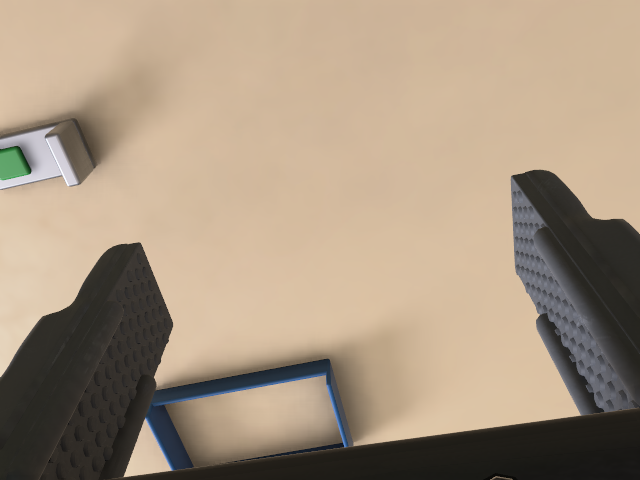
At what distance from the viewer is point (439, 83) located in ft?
0.95

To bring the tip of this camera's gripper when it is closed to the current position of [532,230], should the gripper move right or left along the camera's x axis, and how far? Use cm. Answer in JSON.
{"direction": "right", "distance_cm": 4.5}

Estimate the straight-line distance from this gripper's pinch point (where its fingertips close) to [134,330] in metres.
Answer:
0.05

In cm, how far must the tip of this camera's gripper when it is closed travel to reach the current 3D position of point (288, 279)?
19.4

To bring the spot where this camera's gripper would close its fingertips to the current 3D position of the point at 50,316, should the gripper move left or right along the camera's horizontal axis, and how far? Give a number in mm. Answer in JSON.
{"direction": "left", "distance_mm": 61}

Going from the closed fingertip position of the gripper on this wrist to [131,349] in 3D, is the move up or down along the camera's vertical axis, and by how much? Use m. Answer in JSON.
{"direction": "down", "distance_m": 0.022}

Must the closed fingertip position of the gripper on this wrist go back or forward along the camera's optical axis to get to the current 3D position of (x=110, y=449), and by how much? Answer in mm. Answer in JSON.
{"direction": "back", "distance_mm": 36}

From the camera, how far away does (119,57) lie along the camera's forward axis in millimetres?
283

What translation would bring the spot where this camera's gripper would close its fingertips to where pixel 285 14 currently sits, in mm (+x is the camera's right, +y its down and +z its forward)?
(-19, -111, 121)

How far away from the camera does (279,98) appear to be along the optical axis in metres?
0.29

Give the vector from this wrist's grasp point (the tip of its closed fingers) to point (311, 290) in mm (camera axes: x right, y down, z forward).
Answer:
(-8, 26, 196)

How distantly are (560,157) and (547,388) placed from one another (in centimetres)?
16.6

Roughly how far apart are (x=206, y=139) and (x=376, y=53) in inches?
3.83

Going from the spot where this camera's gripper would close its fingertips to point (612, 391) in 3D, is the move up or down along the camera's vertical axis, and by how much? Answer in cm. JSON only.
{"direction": "down", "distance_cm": 2.1}

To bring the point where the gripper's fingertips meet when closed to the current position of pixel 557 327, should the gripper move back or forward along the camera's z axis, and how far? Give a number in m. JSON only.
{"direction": "back", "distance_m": 0.030}

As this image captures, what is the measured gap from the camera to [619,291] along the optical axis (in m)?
0.10

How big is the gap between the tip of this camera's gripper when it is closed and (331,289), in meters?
0.20

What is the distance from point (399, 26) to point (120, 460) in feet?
0.76

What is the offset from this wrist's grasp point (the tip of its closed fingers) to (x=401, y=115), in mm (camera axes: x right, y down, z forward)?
(39, -68, 145)

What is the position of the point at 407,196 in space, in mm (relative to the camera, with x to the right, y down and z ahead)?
(48, -24, 320)
